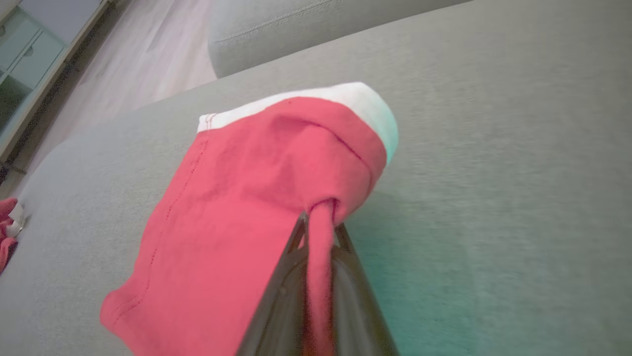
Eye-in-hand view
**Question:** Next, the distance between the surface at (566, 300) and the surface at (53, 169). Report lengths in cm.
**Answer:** They're about 69.0 centimetres apart.

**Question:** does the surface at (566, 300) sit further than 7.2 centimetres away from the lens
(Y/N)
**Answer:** Y.

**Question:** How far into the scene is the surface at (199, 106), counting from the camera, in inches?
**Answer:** About 12.4 inches.

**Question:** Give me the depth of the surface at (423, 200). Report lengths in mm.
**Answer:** Around 159 millimetres.

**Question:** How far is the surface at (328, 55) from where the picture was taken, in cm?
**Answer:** 27.2 centimetres.

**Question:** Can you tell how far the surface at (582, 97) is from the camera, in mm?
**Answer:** Close to 153 millimetres.

